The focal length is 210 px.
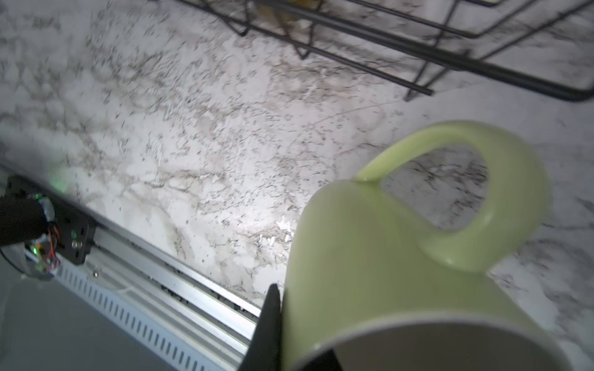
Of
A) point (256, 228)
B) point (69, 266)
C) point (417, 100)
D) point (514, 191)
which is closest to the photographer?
point (514, 191)

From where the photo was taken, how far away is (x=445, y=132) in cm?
7.0

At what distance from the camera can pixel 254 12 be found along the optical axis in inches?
9.47

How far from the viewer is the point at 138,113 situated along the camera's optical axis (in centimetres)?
28.7

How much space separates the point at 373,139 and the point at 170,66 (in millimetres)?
268

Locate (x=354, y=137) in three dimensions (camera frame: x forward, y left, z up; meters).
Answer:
(0.214, -0.068, 0.040)

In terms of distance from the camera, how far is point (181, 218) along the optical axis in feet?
0.89

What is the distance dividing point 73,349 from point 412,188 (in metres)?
0.53

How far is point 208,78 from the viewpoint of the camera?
257mm

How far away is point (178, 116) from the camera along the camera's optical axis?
0.27 m

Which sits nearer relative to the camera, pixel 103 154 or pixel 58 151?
pixel 103 154

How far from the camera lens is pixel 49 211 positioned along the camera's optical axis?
0.31 meters

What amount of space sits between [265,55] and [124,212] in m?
0.28

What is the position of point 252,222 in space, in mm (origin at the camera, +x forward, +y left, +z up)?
(244, 43, -49)

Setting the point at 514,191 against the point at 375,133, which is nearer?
the point at 514,191

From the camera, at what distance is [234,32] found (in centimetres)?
24.7

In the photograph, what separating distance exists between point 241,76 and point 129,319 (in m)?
0.35

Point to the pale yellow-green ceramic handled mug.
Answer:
(370,257)
